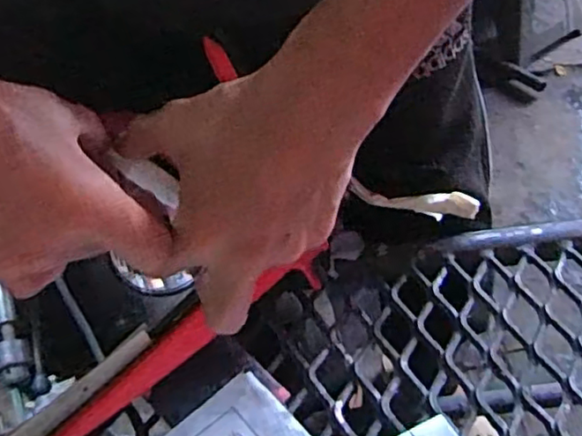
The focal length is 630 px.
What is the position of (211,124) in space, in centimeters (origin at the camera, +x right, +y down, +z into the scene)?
(-3.2, -3.9, 26.9)

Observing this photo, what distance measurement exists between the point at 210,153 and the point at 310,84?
0.172 feet

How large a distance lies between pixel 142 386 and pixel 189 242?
12.6 cm

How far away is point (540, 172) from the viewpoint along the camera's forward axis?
3.775 ft

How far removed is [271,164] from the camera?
25.8 cm

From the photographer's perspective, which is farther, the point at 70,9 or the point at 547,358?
the point at 547,358

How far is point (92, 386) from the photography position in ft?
1.149

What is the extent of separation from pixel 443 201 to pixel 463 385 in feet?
0.366

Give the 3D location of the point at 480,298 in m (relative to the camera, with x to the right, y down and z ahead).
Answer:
(0.122, 0.052, 0.397)

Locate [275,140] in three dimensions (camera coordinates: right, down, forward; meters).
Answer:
(-0.005, -0.031, 0.256)

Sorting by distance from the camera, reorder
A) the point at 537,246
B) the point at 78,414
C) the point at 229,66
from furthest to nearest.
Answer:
the point at 537,246, the point at 78,414, the point at 229,66

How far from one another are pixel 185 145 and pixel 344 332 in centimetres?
17.4

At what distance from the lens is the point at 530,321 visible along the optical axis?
38.1 centimetres

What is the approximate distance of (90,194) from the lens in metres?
0.250

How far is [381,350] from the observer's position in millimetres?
384

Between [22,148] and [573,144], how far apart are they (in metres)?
1.167

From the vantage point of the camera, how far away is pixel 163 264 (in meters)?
0.276

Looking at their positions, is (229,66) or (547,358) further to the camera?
(547,358)

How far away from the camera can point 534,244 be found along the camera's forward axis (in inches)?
16.40

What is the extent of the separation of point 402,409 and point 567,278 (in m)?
0.142

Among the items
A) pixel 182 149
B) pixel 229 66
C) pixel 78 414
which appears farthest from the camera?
pixel 78 414

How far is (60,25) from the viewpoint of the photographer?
0.334 metres

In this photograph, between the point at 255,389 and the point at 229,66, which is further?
the point at 255,389
